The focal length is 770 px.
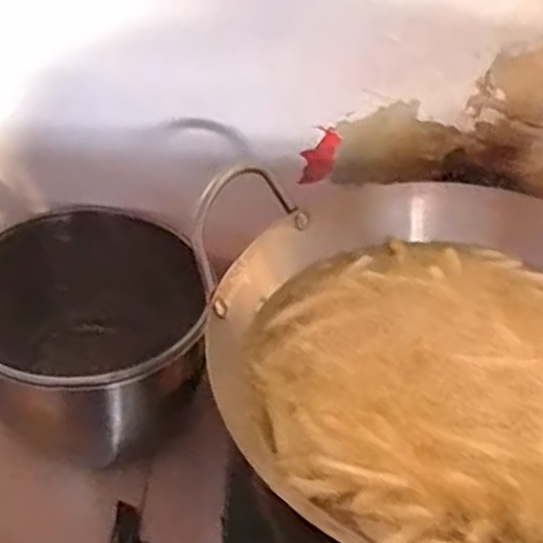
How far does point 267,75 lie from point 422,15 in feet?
0.36

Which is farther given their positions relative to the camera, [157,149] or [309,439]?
[157,149]

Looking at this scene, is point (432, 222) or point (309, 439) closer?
point (309, 439)

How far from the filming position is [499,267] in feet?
1.79

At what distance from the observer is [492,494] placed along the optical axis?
1.333 feet

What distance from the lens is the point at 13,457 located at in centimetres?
59.5

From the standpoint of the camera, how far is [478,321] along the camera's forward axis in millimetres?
503

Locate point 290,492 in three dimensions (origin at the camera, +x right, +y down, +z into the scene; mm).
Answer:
(10, 118, 398)

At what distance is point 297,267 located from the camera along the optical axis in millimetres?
529

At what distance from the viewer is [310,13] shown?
516 mm

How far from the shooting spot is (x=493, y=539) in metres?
0.39

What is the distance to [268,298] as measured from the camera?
509mm

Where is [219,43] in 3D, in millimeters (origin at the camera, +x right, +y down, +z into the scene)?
(-35, -151, 526)

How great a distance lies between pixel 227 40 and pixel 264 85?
0.04 meters

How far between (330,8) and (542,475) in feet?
1.05

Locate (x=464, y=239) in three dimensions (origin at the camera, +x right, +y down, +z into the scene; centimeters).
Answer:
(14.2, -2.3, 56.6)

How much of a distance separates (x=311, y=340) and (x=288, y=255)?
6.8cm

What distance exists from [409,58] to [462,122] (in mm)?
70

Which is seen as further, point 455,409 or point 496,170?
point 496,170

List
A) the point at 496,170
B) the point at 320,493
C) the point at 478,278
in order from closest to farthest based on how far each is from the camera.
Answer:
the point at 320,493, the point at 478,278, the point at 496,170

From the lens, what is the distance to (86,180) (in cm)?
59.8

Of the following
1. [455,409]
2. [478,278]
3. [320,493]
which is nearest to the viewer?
[320,493]

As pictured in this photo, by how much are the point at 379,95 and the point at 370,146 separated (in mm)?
43
